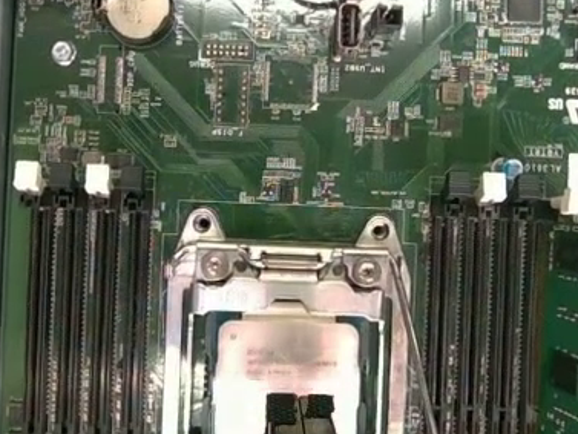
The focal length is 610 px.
The estimated depth of the cpu @ (284,355) from the camera is 18.5 cm.
The camera sees the spot at (238,92) at a depth of 19.0 cm.
From the look of it, the spot at (518,60) is 19.5 cm from the camera.
From the viewpoint of this photo, the spot at (209,293) is 18.6 cm away.
The camera sees the spot at (324,382) at a depth of 18.4 cm.
Seen from the camera, the spot at (377,42) lies at a depth of 19.2 cm.
Relative to the camera, the spot at (376,167) sits at a depth of 19.3 cm.
